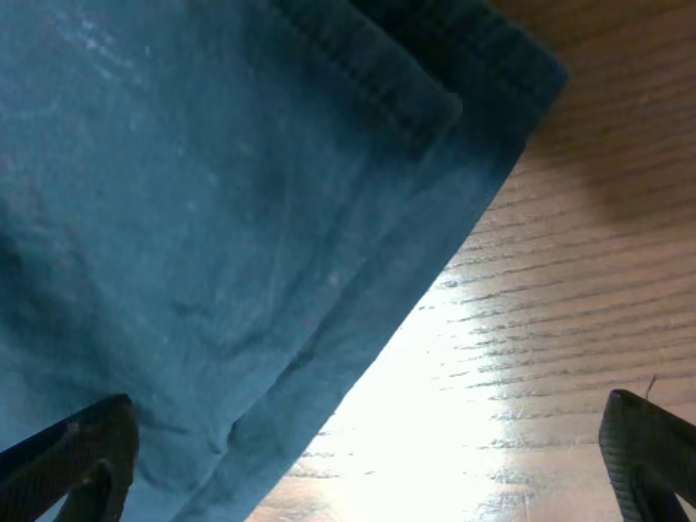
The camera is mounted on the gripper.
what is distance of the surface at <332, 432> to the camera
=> ~17.3 cm
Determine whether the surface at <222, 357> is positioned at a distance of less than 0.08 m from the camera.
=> no
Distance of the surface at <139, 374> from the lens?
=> ~17.9 cm
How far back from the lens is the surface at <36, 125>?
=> ~15.5 cm
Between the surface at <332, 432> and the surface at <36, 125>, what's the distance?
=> ~14.4 cm
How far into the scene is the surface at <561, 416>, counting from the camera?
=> ~15.2 cm
